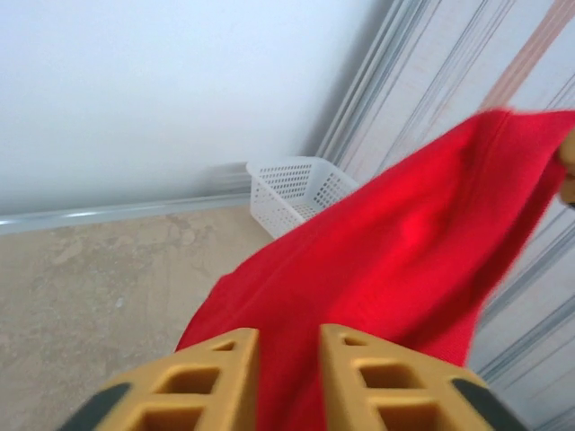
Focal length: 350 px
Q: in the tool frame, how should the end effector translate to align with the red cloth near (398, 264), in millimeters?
37 to the right, 5 up

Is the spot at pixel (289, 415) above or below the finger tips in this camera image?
below

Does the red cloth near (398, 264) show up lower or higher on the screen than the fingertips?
higher

